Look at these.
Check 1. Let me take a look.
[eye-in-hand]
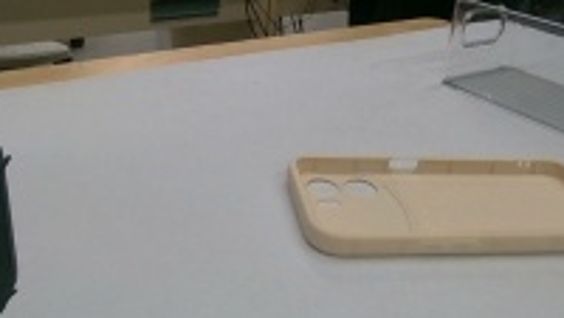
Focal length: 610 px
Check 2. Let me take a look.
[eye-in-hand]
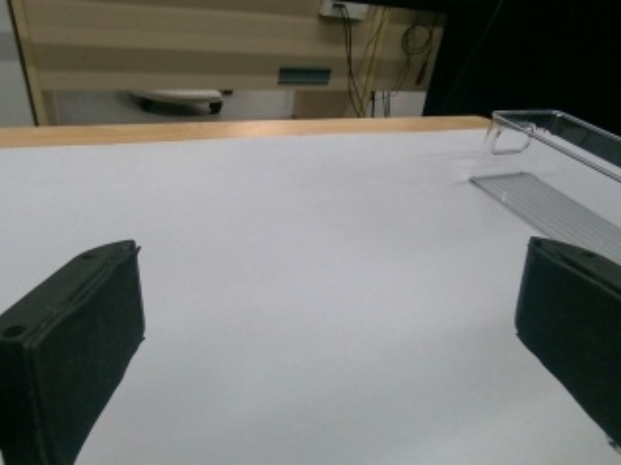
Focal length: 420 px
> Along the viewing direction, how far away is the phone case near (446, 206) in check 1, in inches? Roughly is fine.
13
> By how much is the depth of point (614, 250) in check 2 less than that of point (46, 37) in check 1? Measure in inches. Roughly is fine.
43
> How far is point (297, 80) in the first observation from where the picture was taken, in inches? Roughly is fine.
20
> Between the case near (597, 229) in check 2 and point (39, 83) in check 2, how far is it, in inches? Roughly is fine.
56
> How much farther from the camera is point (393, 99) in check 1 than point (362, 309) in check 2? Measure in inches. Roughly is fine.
8
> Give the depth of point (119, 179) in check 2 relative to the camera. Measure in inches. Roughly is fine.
14
